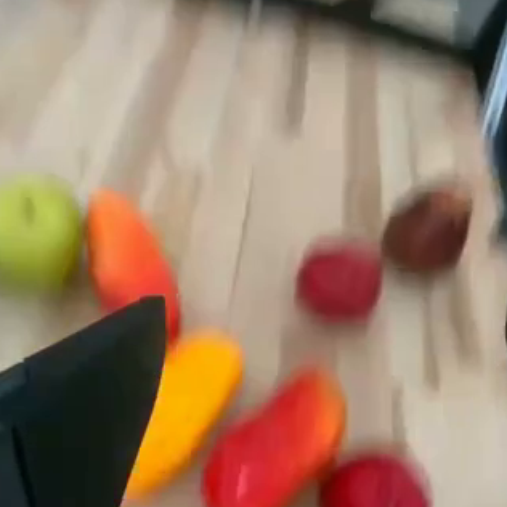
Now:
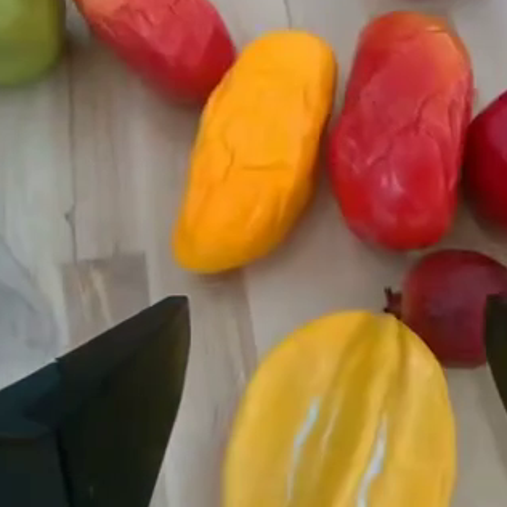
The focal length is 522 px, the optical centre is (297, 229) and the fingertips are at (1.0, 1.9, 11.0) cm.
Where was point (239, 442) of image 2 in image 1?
out of view
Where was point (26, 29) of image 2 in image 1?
[49, 272]
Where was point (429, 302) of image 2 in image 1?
out of view
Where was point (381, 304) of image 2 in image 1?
out of view
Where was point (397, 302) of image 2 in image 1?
out of view
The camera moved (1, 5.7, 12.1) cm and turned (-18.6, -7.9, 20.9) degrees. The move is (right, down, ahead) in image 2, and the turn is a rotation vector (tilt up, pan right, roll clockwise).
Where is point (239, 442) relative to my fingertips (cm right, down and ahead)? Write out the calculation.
In image 1: out of view, so can't triangulate
Estimated depth: about 17.6 cm
Right of the camera = (x - centre x) * depth / focal length = (239 - 297) * 17.6 / 522 = -2.0 cm
Down from the camera = (y - centre y) * depth / focal length = (442 - 229) * 17.6 / 522 = 7.2 cm
From the fingertips = (right, down, depth) - fingertips = (-2.0, 7.2, 17.6) - (1.0, 1.9, 11.0) = (-3.0, 5.3, 6.6) cm
Between the fingers? no
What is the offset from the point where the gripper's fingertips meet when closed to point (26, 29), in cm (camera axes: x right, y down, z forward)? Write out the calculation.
In image 1: (49, 272)
Lens distortion: small
With the camera's turn undone = (49, 272) rotated by (18.6, 7.9, -20.9) degrees = (131, 176)
Parallax in y = 176 - 29 = 147 px
Pixels from centre = 176 - 229 = -53 px
Depth = (focal length * move down - pixels from centre * move ahead) / parallax = (522 * 5.7 - (-53) * 12.1) / 147 = (2975.4 - (-641.3)) / 147 = 3616.7 / 147 = 24.6 cm
Right of the camera = (x - centre x) * depth / focal length = (26 - 297) * 24.6 / 522 = -12.8 cm
Down from the camera = (y - centre y) * depth / focal length = (29 - 229) * 24.6 / 522 = -9.4 cm
From the fingertips = (right, down, depth) - fingertips = (-12.8, -9.4, 24.6) - (1.0, 1.9, 11.0) = (-13.8, -11.3, 13.6) cm
Between the fingers? no
